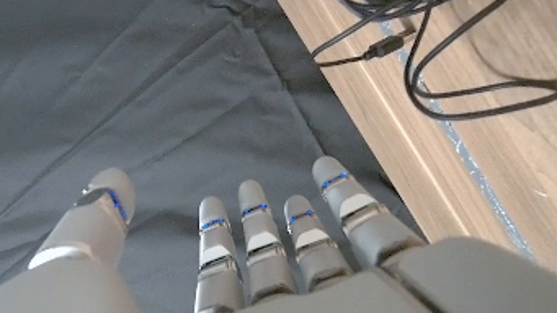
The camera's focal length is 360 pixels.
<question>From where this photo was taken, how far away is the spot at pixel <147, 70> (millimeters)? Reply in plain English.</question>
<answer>Measured from the camera, the spot at pixel <147, 70> is 619 millimeters away.</answer>
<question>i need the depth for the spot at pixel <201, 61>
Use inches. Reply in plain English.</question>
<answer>The spot at pixel <201, 61> appears at a camera distance of 24.2 inches.</answer>
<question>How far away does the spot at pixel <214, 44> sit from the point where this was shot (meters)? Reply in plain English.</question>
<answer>In this image, the depth of the spot at pixel <214, 44> is roughly 0.613 meters.</answer>
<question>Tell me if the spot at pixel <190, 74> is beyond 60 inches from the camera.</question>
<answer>no</answer>
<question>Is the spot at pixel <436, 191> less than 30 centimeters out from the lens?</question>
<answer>no</answer>
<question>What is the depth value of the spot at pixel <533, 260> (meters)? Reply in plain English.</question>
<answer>Relative to the camera, the spot at pixel <533, 260> sits at a depth of 0.328 meters.</answer>
